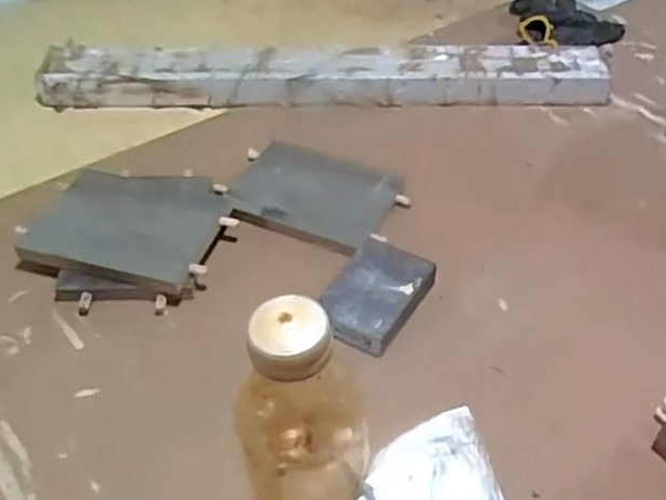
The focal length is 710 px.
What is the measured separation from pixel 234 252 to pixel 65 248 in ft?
0.473

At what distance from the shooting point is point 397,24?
3.280 ft

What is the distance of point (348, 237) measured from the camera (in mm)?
669

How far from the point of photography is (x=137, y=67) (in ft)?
2.757

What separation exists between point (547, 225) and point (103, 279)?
420 millimetres

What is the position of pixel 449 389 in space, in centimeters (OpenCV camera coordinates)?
(9.4, 11.2, 56.4)

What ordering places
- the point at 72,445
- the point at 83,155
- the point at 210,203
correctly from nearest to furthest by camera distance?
the point at 72,445 < the point at 210,203 < the point at 83,155

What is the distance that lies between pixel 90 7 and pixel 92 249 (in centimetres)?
56.0

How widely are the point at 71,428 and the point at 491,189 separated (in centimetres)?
45.5

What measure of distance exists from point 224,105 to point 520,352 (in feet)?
1.522

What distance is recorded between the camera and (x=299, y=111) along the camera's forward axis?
838mm

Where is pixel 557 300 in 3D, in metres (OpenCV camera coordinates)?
(0.203, 0.046, 0.628)

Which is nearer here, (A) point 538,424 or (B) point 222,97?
(A) point 538,424

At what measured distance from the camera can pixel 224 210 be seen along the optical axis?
67.7cm

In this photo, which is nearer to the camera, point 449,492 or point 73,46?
point 449,492

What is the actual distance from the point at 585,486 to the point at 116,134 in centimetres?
62.4

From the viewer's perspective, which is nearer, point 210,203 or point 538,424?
point 538,424

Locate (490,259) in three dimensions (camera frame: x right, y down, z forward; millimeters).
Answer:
(149, 9, 660)

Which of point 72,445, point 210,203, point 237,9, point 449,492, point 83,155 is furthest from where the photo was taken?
point 237,9

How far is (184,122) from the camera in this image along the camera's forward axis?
84.3cm

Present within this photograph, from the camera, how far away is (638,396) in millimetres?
550

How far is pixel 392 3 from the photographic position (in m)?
1.042

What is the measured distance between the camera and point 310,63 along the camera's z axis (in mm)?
847
